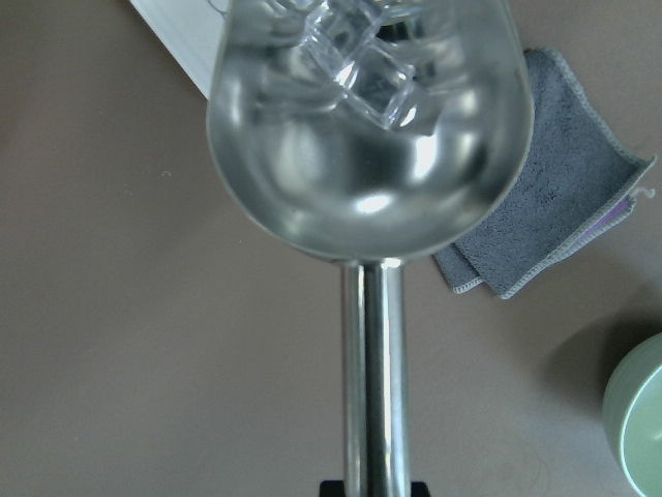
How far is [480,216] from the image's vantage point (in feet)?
0.450

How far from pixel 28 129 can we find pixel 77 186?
0.044 meters

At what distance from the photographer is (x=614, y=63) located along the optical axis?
0.308 metres

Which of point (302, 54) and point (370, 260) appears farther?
point (302, 54)

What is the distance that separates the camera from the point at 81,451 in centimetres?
35.0

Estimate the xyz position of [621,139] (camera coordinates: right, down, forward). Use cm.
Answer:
(19.3, -7.2, 31.9)

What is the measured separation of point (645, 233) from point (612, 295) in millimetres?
49

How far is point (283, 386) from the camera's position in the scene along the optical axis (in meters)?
0.346

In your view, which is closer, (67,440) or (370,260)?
(370,260)

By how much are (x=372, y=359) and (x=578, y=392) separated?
0.323 metres

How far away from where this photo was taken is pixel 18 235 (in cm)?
31.4

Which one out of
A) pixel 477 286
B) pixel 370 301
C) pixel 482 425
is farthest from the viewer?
pixel 482 425

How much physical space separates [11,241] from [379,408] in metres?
0.310

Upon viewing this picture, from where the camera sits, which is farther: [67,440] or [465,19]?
[67,440]

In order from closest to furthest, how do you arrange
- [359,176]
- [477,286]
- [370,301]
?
[370,301], [359,176], [477,286]

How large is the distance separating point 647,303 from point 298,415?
10.49 inches

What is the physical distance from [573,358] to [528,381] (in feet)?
0.122

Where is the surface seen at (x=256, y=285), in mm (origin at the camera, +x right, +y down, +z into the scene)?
(-52, 26, 328)

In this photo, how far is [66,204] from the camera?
311 millimetres

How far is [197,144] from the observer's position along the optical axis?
1.004 ft

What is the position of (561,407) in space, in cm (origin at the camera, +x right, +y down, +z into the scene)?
(17.3, 12.2, 36.2)

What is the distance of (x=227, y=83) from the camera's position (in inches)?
5.43

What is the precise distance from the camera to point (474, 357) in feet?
1.145
